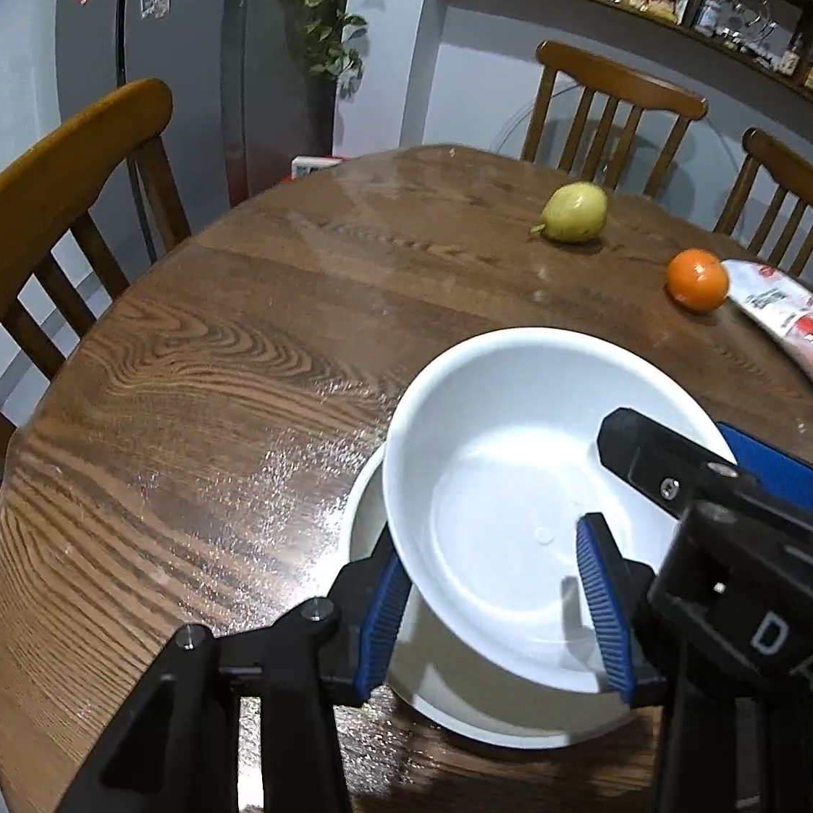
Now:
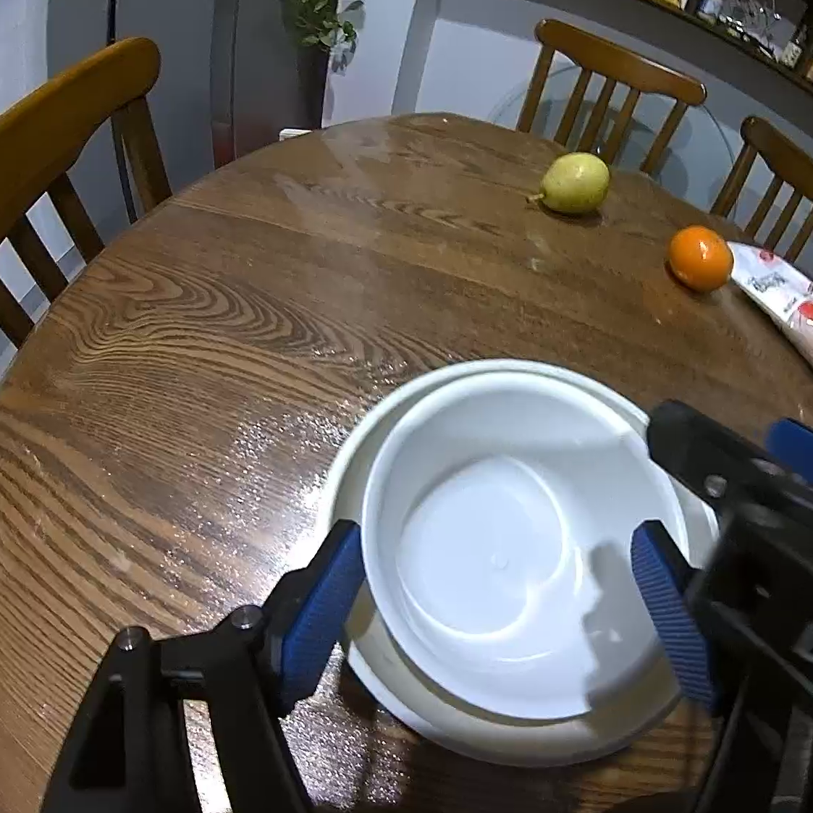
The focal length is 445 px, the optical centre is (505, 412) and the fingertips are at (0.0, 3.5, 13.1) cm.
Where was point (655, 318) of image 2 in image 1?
[653, 342]
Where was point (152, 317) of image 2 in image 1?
[180, 354]
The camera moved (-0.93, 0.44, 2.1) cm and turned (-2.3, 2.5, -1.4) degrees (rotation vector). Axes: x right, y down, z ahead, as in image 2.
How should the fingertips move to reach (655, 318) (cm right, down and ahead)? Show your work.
Match in image 1: (653, 342)
Lens distortion: too large to triangulate
Estimated depth ≈ 31.7 cm
Right of the camera ≈ 11.4 cm
Down from the camera ≈ -7.2 cm
From the fingertips = (right, down, depth) - fingertips = (11.4, -7.2, 31.7) - (0.0, 3.5, 13.1) = (11.4, -10.7, 18.6) cm
Between the fingers? no
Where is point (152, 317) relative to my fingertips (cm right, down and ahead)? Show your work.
Match in image 1: (180, 354)
Lens distortion: too large to triangulate
Estimated depth ≈ 19.5 cm
Right of the camera ≈ -20.7 cm
Down from the camera ≈ -5.6 cm
From the fingertips = (right, down, depth) - fingertips = (-20.7, -5.6, 19.5) - (0.0, 3.5, 13.1) = (-20.7, -9.1, 6.4) cm
Between the fingers? no
